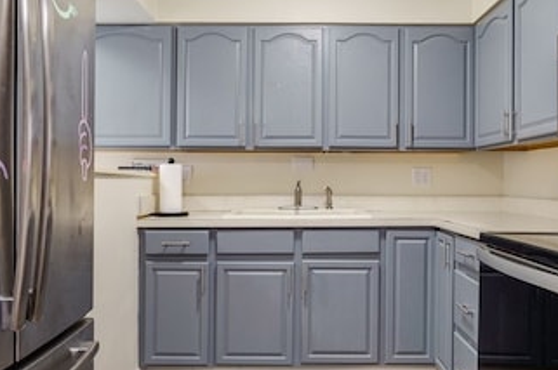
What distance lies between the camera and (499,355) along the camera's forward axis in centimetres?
161

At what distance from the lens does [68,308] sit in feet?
4.14

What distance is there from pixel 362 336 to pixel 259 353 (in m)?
0.55

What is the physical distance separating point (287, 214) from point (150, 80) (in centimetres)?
113

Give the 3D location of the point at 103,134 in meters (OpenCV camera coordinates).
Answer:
(-1.03, -0.30, 3.02)

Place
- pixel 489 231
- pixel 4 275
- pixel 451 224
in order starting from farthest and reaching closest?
pixel 451 224 > pixel 489 231 > pixel 4 275

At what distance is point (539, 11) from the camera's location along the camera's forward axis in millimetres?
2106

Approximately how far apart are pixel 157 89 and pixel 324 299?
155 cm

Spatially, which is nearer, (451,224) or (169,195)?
(451,224)

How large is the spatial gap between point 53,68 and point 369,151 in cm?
229

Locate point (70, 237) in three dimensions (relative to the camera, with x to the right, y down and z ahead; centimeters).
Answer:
(-50, 12, 124)

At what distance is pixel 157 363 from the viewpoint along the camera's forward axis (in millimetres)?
2708

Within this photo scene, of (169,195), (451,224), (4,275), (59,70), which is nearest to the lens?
(4,275)

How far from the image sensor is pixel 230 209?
128 inches

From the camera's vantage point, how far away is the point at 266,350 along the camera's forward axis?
2698mm

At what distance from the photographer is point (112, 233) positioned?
7.43 ft

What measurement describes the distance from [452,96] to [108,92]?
2042 millimetres

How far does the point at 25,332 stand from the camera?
1067 millimetres

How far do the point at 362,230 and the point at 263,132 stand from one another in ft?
2.71

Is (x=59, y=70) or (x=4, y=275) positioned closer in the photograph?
(x=4, y=275)

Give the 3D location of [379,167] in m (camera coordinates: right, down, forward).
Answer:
(0.66, -0.12, 3.25)

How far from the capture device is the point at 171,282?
8.85ft

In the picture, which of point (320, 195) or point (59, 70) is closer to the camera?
point (59, 70)
